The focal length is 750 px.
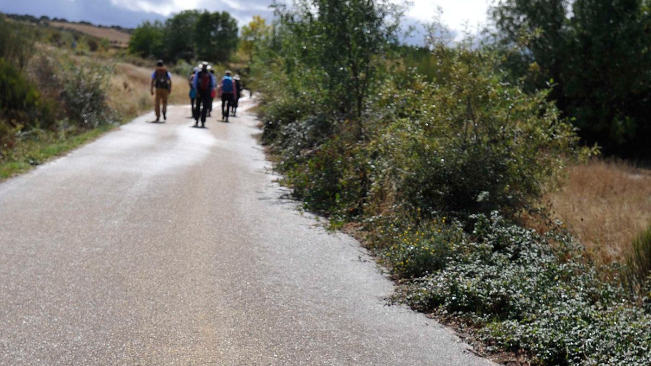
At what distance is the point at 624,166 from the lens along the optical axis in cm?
2156

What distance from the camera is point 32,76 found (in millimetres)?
20031

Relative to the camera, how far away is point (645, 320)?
6402mm

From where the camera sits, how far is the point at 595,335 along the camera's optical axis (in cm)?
601

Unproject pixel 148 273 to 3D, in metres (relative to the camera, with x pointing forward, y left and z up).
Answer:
(7.06, 1.67, -0.85)

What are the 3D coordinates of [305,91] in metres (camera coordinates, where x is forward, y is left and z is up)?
(16.84, 0.45, 2.07)

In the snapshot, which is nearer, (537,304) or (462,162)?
(537,304)

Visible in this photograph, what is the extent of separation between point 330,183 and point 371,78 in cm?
325

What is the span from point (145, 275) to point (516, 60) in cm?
2032

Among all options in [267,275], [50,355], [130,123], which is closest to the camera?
[50,355]

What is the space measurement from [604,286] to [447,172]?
10.3 feet

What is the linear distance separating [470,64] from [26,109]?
468 inches

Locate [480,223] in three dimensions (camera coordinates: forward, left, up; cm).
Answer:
(891, -185, -48)

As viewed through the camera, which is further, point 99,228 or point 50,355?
point 99,228

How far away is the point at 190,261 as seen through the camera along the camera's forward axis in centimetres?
752

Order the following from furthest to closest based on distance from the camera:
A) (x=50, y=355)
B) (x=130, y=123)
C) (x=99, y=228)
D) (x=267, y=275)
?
(x=130, y=123) > (x=99, y=228) > (x=267, y=275) > (x=50, y=355)

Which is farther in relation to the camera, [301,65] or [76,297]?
[301,65]

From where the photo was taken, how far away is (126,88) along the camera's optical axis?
31.3 metres

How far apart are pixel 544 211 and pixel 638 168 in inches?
567

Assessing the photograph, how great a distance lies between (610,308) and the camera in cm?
679

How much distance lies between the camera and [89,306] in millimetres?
6078

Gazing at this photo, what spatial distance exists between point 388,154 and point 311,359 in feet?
19.2

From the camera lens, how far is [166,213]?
31.4 feet
